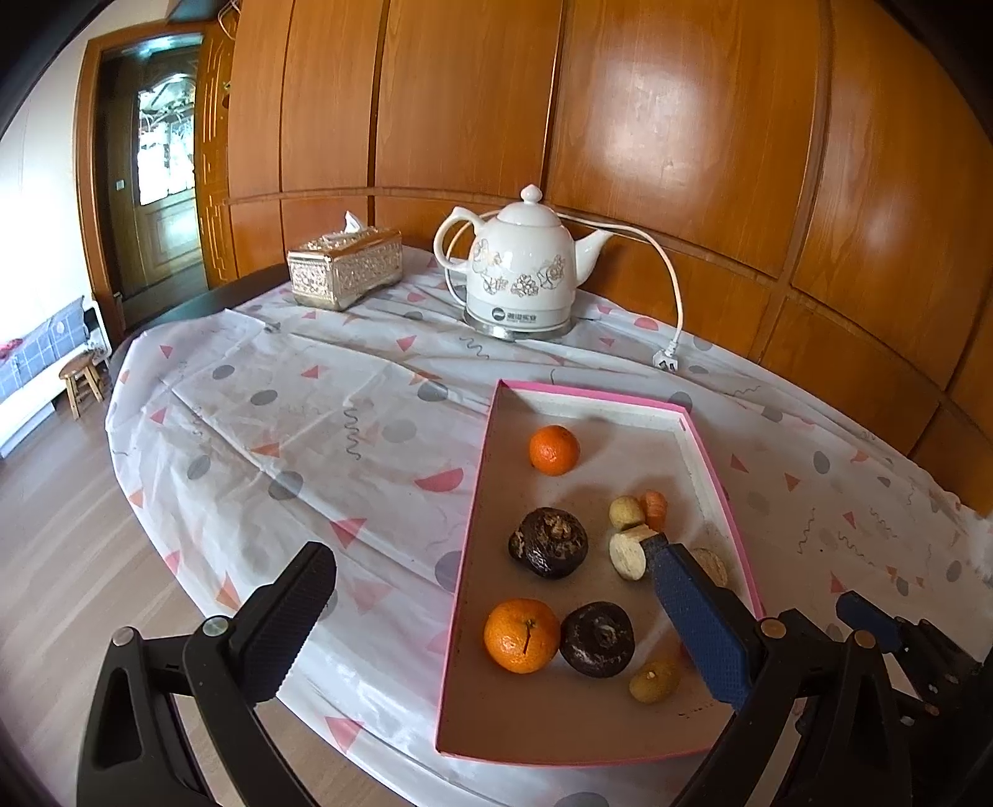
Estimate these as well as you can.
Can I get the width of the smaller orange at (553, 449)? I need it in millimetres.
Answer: 38
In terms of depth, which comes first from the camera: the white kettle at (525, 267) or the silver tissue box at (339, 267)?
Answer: white kettle
